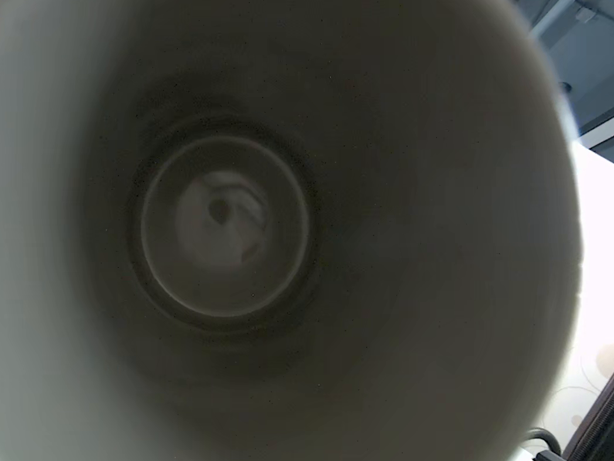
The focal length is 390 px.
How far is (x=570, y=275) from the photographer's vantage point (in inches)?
2.36

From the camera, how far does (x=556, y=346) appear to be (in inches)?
2.32

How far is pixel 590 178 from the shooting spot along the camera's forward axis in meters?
0.814

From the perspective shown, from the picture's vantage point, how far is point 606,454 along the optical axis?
71.6 centimetres

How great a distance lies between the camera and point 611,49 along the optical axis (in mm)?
2879

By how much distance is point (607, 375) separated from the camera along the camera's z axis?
764mm

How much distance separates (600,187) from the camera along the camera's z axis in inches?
32.00

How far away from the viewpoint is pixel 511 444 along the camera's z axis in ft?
0.184

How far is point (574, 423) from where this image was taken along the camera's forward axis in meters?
0.747
